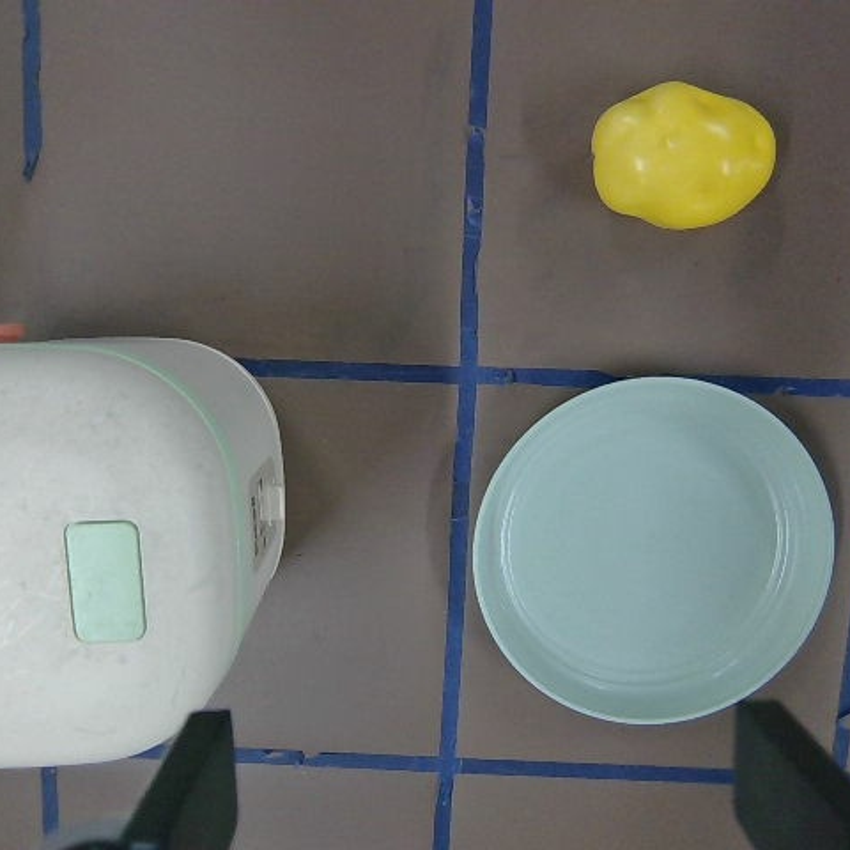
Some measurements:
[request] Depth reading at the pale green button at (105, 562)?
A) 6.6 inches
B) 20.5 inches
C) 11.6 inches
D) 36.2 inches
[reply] C) 11.6 inches
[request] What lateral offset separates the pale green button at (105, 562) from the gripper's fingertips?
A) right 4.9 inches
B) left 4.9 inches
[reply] B) left 4.9 inches
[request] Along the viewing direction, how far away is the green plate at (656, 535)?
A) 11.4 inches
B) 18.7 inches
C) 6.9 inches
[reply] B) 18.7 inches
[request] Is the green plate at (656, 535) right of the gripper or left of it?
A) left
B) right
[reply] B) right
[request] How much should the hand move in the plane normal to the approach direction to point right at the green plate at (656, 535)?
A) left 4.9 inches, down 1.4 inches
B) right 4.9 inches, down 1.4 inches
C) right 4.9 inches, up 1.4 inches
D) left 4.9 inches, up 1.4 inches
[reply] B) right 4.9 inches, down 1.4 inches
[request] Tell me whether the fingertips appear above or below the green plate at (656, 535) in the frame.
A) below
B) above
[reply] A) below
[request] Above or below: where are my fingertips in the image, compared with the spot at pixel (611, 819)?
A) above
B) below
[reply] A) above
